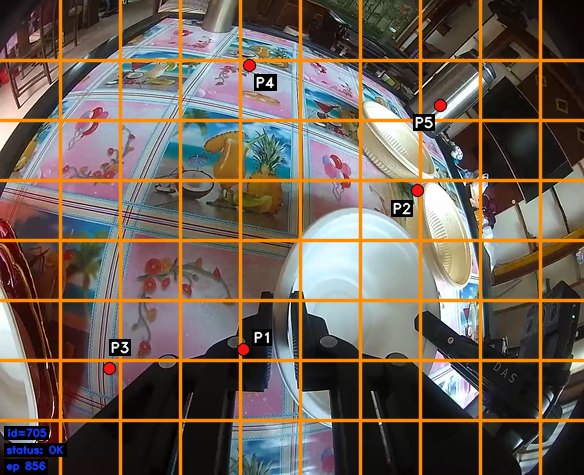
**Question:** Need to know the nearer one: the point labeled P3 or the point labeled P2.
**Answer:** point labeled P3

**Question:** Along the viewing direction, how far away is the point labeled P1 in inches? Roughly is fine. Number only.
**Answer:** 3

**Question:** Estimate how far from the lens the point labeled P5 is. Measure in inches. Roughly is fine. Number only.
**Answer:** 15

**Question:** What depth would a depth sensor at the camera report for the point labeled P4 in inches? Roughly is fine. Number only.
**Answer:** 11

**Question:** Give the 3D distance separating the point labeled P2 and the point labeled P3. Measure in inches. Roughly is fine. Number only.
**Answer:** 17

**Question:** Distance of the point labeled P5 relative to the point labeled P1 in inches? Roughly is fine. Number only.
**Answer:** 26

